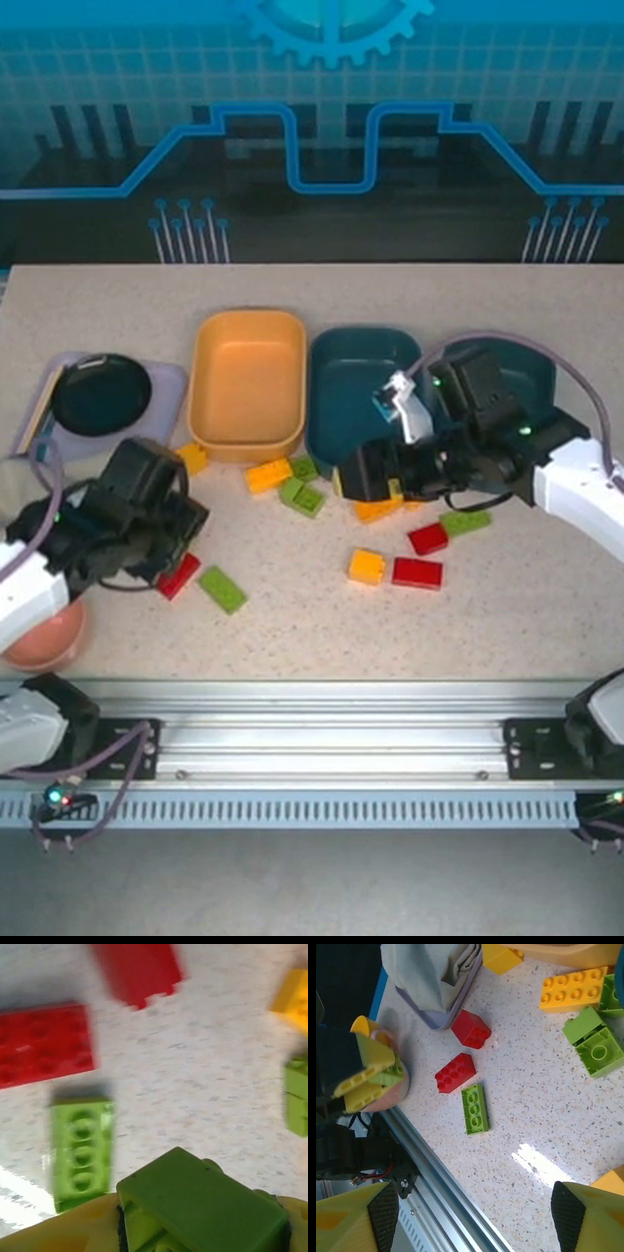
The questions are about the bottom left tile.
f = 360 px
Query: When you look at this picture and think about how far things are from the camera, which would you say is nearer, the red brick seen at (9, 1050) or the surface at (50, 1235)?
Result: The surface at (50, 1235).
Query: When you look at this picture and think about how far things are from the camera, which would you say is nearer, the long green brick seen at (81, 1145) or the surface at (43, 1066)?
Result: The surface at (43, 1066).
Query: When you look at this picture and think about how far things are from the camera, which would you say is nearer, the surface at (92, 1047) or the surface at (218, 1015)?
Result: The surface at (92, 1047).
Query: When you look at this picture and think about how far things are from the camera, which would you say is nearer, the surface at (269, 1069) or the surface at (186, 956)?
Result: The surface at (186, 956).
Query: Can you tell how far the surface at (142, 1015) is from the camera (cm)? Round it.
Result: Around 20 cm.
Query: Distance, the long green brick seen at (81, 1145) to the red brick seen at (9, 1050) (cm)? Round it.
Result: Around 6 cm.
